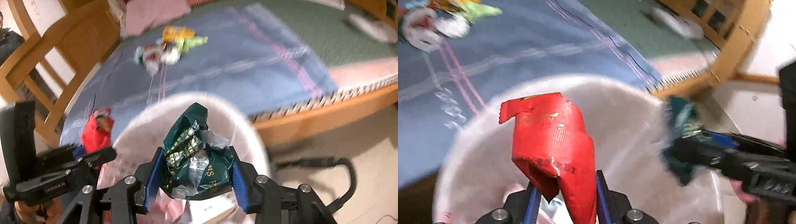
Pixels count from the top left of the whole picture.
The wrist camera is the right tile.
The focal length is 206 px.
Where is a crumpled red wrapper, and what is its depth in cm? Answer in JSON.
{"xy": [554, 142], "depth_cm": 8.2}
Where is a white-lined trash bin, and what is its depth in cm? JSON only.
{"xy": [464, 151], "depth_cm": 16.4}
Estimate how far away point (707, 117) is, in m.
1.109
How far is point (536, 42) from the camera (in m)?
0.376
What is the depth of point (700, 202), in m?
0.186
